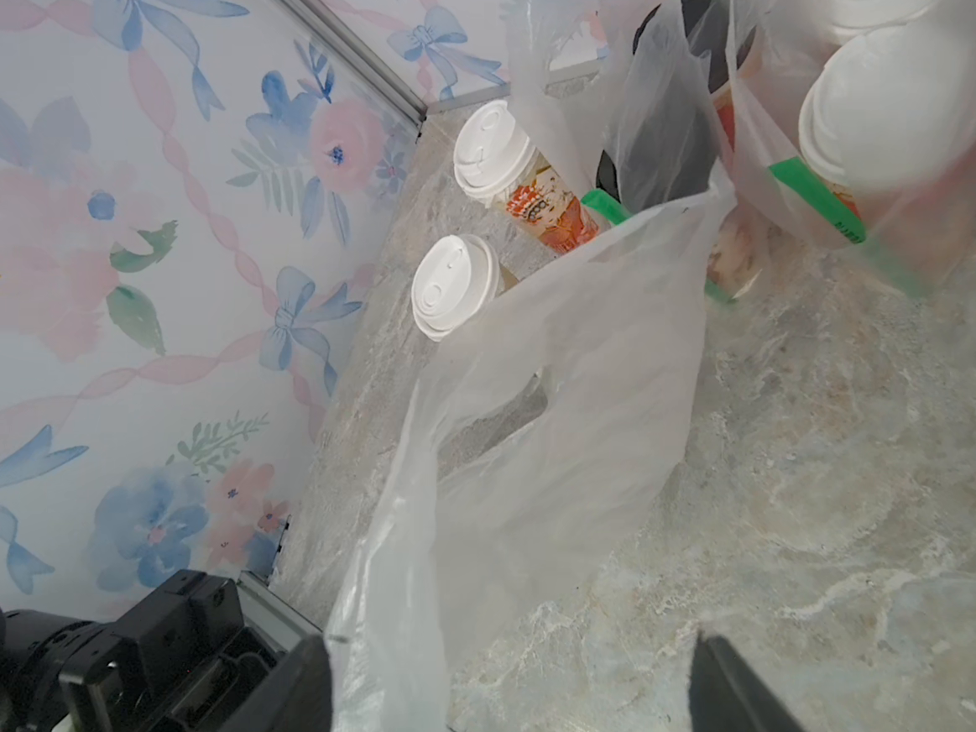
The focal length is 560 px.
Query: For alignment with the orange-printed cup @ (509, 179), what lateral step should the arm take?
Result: Left 1.5 cm.
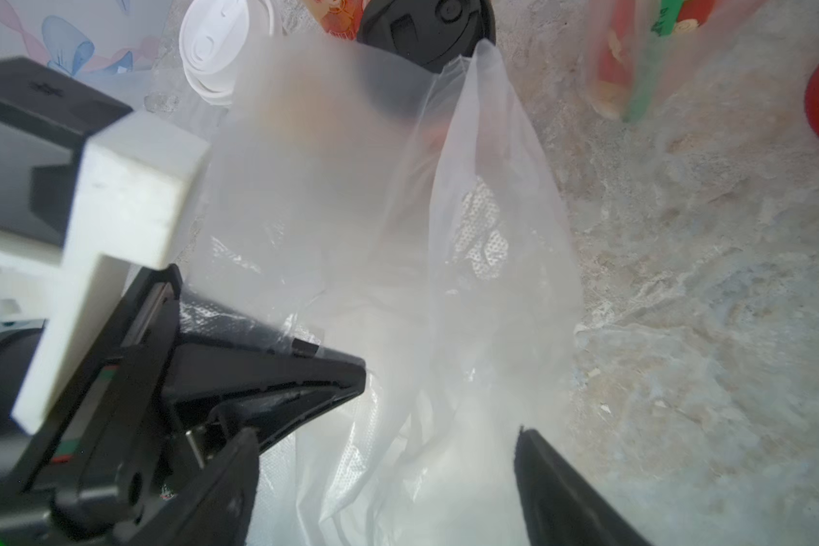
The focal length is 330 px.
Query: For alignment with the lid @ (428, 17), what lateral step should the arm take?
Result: Right 1.9 cm.
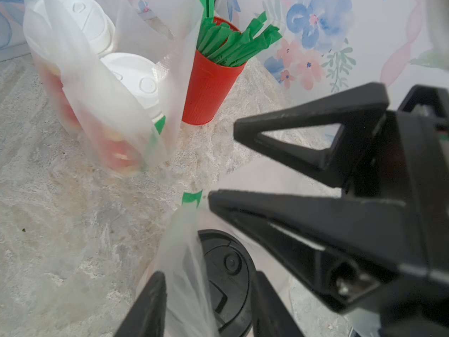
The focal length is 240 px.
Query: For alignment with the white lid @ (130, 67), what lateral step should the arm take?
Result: Left 8.4 cm.
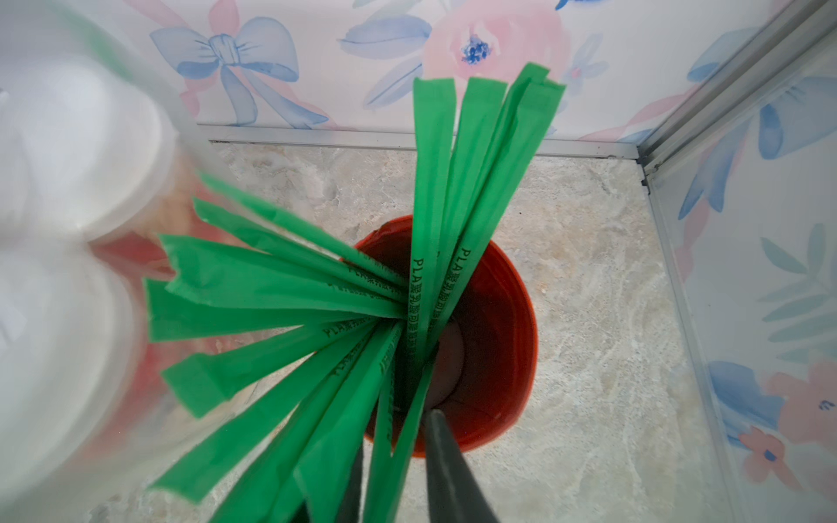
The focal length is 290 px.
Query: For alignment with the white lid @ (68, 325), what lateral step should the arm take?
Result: Left 12.5 cm.
